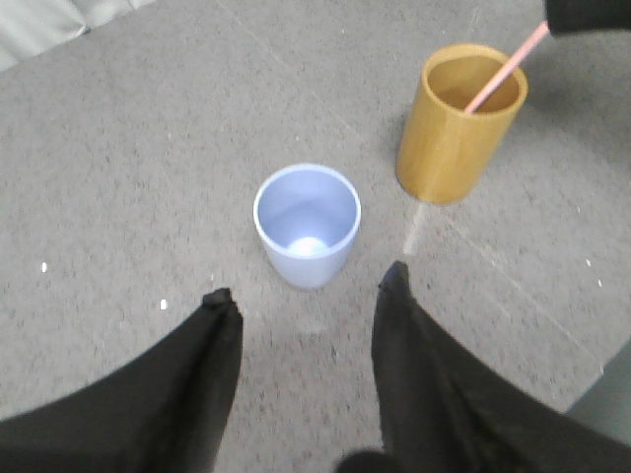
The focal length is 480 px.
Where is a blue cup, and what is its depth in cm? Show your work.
Pixel: (308, 209)
Endpoints: (288, 167), (334, 275)
Size in the image = sqrt((334 - 288)^2 + (275 - 167)^2) = 117 px
Physical size ≈ 9.6 cm
Depth = focal length * physical size / size in the image = 480 * 9.6 / 117 = 39.4 cm
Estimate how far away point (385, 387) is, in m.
0.114
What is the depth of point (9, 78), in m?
0.557
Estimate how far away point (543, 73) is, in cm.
55.7
